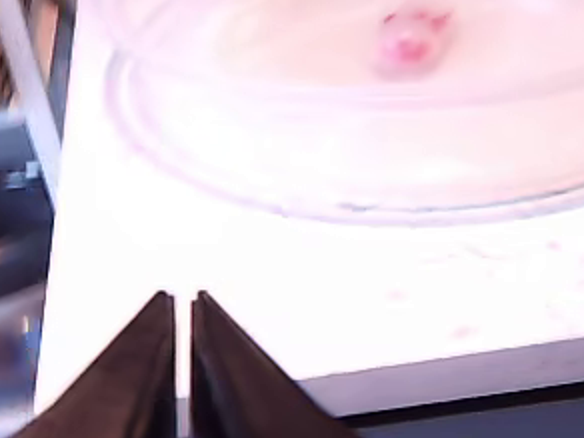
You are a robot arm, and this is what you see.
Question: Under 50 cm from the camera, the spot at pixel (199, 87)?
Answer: Yes

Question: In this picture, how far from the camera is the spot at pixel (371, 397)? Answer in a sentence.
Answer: Seen from the camera, the spot at pixel (371, 397) lies at a depth of 27.8 cm.

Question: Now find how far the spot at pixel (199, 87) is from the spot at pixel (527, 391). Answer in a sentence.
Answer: The real-world distance between the spot at pixel (527, 391) and the spot at pixel (199, 87) is approximately 19.6 cm.

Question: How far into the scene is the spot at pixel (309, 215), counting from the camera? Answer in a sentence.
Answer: From where the picture was taken, the spot at pixel (309, 215) is about 32.6 cm away.

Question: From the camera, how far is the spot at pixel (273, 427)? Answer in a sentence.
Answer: Judging by eye, the spot at pixel (273, 427) is 9.4 cm from the camera.

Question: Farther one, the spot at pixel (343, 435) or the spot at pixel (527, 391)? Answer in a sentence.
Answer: Comparing the spot at pixel (343, 435) with the spot at pixel (527, 391), the object at greater depth is the spot at pixel (527, 391).

